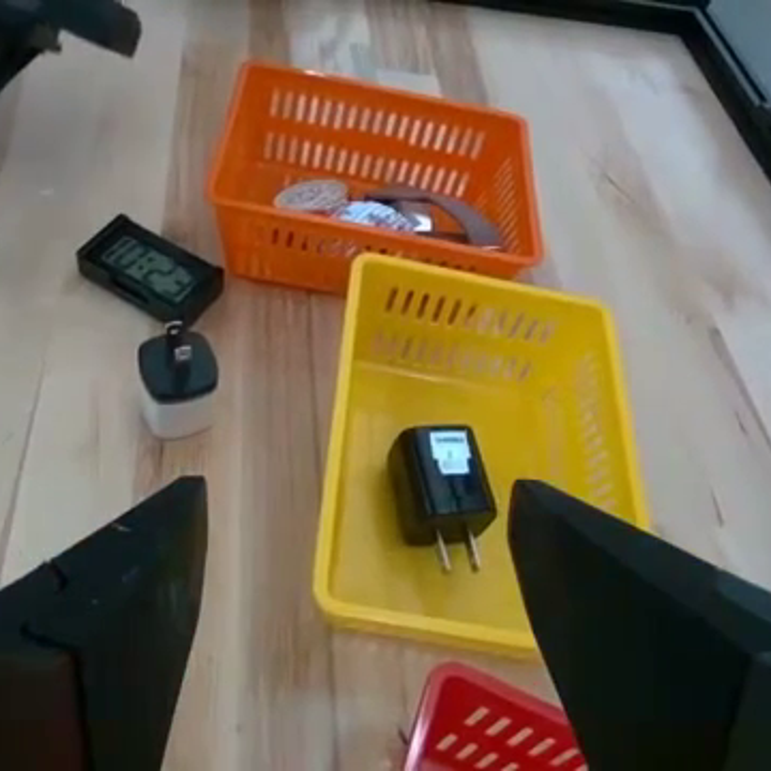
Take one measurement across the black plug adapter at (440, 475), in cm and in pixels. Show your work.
True span: about 4.6 cm
Edge pixels: (432, 425), (451, 544)
Apparent span = sqrt((451 - 432)^2 + (544 - 425)^2) = 121 px
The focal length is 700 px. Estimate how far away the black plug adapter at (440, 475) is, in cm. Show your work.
Distance = focal length * true span / apparent span = 700 * 4.6 / 121 = 26.6 cm
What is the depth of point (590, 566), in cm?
8.2
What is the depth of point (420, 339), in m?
0.321
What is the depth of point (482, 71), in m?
0.498
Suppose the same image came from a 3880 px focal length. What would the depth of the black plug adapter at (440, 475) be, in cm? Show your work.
Distance = focal length * true span / apparent span = 3880 * 4.6 / 121 = 147.5 cm
